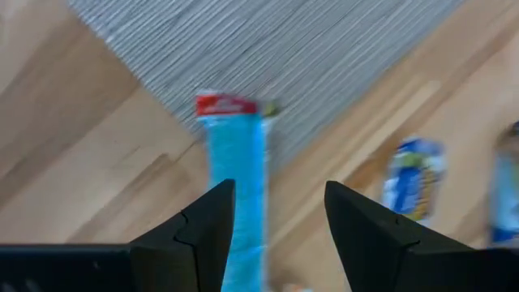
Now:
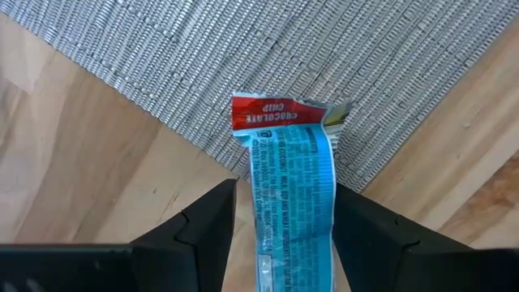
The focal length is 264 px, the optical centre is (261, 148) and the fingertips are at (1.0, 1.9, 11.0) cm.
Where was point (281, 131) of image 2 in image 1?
[231, 119]
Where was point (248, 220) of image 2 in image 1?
[196, 177]
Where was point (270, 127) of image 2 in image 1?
[223, 115]
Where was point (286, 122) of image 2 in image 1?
[234, 112]
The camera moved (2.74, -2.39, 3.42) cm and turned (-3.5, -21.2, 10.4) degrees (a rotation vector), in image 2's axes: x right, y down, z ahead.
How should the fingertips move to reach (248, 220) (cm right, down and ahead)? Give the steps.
Match in image 1: (196, 177)
Lens distortion: small
Without the rotation = (196, 177) rotated by (3.5, 21.2, -10.4) degrees = (299, 162)
Parallax in y = 162 - 220 = -58 px
Pixels from centre = 162 - 148 = 14 px
Depth = (focal length · move down - pixels from centre · move ahead) / parallax = (264 · (-2.39) - 14 · 3.42) / (-58) = (-630.96 - 47.88) / (-58) = -678.84 / (-58) = 11.7 cm
Right of the camera = (x - centre x) · depth / focal length = (248 - 261) · 11.7 / 264 = -0.6 cm
Down from the camera = (y - centre y) · depth / focal length = (220 - 148) · 11.7 / 264 = 3.2 cm
From the fingertips = (right, down, depth) - fingertips = (-0.6, 3.2, 11.7) - (1.0, 1.9, 11.0) = (-1.6, 1.3, 0.7) cm
Is that point where the fingertips would close? maybe
